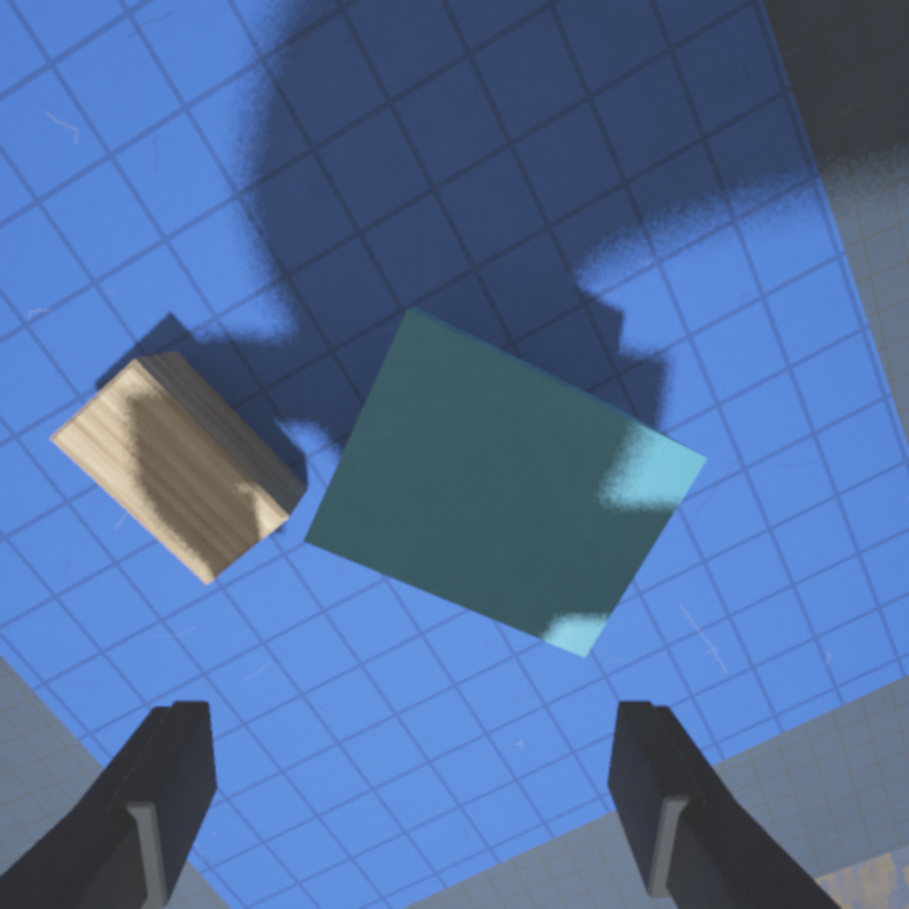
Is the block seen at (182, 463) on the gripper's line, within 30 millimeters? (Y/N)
N
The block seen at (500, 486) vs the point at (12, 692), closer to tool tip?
the block seen at (500, 486)
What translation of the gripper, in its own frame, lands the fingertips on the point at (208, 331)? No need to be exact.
left by 55 millimeters, then up by 75 millimeters, then forward by 65 millimeters
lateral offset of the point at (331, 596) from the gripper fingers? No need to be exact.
left by 27 millimeters
